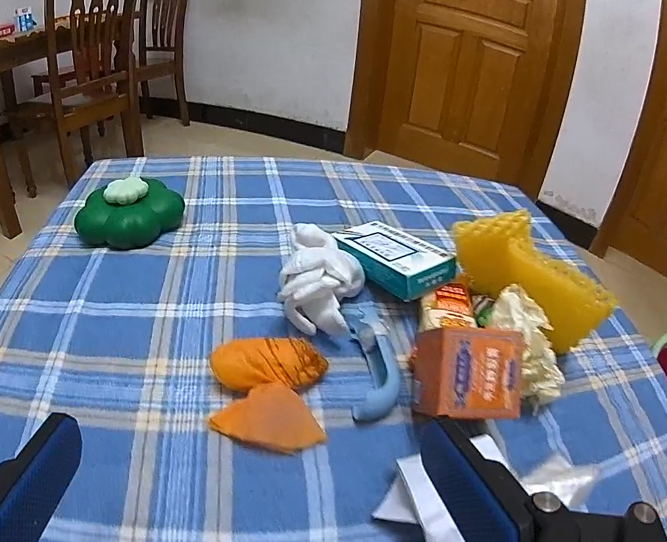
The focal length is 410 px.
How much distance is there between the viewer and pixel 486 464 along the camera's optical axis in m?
0.08

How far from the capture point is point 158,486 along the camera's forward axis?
0.16 metres

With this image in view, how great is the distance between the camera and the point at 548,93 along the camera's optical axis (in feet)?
4.97

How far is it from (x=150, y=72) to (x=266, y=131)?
2.339 ft

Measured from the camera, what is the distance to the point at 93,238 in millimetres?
282

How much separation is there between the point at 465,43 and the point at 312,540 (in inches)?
81.48

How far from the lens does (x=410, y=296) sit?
0.851ft

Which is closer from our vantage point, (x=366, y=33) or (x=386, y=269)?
(x=386, y=269)

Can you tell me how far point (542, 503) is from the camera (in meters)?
0.07

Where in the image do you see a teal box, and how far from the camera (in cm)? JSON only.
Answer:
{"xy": [397, 258], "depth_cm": 27.3}

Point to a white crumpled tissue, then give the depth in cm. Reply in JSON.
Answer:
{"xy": [321, 280], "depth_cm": 23.7}

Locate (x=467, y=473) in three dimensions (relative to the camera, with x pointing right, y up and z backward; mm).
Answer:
(34, -46, -84)

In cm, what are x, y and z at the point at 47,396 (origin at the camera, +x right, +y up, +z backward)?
(-15.8, -7.0, -17.7)

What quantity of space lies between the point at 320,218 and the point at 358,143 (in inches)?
67.85

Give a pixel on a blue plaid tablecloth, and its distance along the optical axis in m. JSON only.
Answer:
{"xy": [154, 326], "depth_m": 0.235}

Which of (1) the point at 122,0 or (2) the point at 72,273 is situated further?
(1) the point at 122,0

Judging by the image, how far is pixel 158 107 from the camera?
226.1 centimetres

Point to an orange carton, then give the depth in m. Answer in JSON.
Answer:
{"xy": [468, 372], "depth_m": 0.184}

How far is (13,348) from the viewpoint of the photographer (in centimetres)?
19.5

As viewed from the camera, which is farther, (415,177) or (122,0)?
(122,0)

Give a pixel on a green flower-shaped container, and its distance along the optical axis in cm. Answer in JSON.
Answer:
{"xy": [129, 211], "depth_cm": 28.9}

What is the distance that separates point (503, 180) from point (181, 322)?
2.04 m
